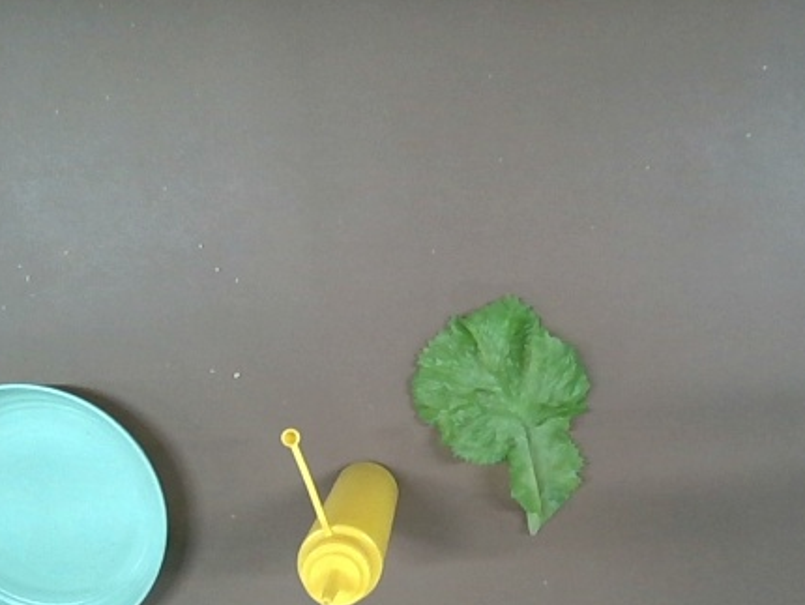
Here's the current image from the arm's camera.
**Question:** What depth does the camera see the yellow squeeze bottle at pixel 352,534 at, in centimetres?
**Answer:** 40.7

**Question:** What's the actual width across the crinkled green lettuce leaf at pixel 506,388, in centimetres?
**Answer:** 14.7

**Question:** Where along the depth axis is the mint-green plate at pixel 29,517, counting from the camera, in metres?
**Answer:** 0.543

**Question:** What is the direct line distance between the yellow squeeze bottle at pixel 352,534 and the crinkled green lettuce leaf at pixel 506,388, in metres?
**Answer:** 0.170

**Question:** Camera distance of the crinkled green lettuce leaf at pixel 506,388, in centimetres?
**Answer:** 52.3

